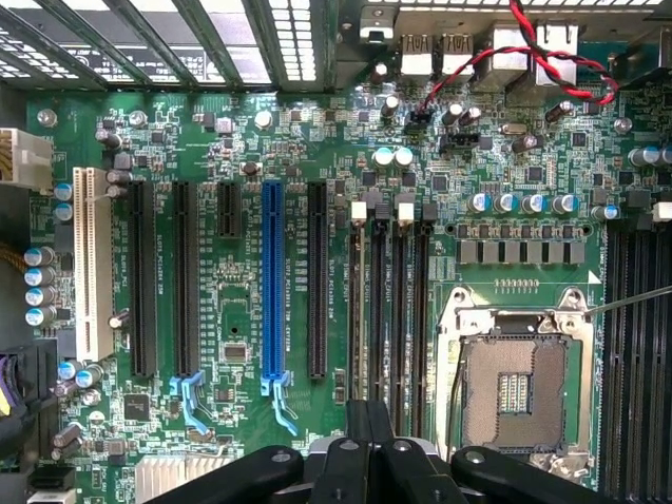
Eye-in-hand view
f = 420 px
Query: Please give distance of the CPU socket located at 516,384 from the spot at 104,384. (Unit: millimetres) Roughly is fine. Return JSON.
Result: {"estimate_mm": 201}
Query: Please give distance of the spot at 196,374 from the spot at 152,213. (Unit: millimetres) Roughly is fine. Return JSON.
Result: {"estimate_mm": 79}
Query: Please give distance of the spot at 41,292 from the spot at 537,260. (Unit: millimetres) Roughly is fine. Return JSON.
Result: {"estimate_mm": 232}
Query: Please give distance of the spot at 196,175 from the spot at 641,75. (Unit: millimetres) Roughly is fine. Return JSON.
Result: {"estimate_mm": 207}
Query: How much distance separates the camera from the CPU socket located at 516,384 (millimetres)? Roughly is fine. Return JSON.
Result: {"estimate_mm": 201}
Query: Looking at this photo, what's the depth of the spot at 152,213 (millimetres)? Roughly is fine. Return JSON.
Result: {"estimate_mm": 195}
